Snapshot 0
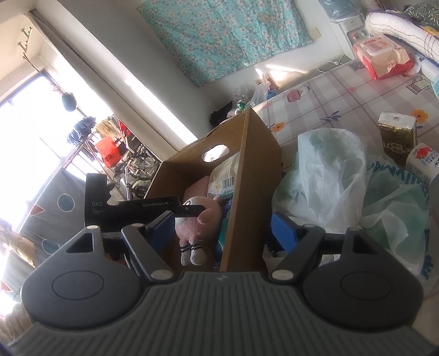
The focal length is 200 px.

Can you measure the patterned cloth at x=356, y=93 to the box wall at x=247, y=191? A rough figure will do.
35 cm

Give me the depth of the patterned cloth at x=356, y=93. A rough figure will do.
37 cm

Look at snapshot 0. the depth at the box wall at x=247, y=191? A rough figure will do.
25 cm

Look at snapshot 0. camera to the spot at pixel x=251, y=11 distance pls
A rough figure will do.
134 cm

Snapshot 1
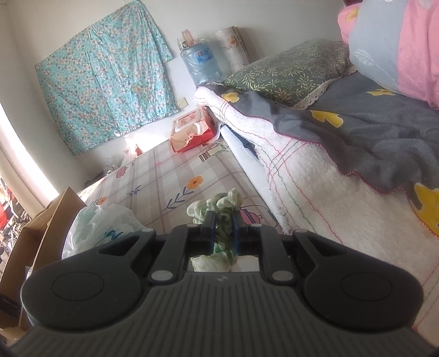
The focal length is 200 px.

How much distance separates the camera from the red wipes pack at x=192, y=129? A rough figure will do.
51 cm

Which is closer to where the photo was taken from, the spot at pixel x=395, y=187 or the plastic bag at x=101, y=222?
the spot at pixel x=395, y=187

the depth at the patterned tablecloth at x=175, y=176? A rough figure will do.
45 cm

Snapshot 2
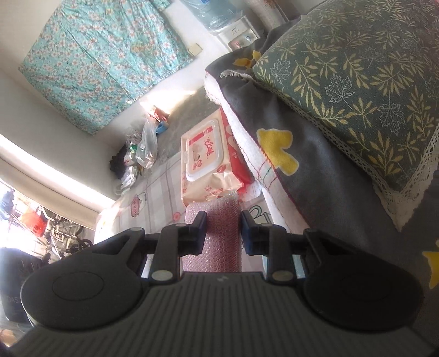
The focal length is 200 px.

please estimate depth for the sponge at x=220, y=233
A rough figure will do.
13 cm

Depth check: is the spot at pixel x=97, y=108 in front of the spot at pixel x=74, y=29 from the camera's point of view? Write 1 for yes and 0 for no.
0

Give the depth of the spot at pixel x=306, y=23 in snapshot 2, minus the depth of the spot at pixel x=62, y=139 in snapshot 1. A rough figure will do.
-137 cm

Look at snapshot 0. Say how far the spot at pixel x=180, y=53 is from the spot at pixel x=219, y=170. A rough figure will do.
172 cm

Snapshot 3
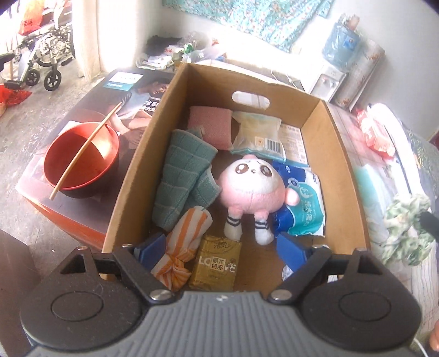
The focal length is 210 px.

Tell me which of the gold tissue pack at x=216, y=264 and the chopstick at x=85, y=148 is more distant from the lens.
the chopstick

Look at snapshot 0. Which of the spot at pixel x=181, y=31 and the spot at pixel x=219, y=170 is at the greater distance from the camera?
the spot at pixel x=181, y=31

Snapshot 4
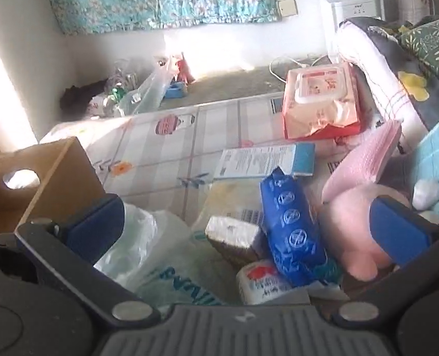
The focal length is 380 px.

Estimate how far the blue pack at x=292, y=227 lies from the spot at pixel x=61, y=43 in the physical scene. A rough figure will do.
209 cm

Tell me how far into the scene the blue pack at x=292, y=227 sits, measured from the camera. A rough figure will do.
34 cm

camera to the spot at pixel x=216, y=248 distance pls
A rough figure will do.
38 cm

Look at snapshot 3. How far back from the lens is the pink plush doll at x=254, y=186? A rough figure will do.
26 cm

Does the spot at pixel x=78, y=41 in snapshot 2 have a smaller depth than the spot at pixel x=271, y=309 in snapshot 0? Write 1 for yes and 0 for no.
0

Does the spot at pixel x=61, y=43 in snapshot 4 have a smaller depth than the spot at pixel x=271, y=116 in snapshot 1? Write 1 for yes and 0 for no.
0

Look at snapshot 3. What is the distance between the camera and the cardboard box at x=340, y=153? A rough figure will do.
28 cm

